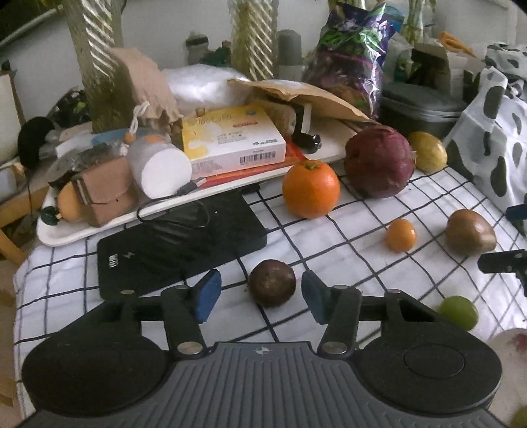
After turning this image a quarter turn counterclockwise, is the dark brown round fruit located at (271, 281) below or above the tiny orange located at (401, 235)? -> below
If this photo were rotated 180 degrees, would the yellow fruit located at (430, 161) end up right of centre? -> no
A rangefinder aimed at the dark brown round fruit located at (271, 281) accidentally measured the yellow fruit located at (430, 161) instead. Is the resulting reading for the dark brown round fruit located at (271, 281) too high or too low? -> too high
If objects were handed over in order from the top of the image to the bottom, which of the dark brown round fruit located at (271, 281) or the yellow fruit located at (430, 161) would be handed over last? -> the dark brown round fruit
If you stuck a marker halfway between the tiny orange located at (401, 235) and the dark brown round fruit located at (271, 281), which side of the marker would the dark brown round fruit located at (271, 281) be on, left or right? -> left
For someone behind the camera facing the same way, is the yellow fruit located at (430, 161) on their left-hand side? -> no
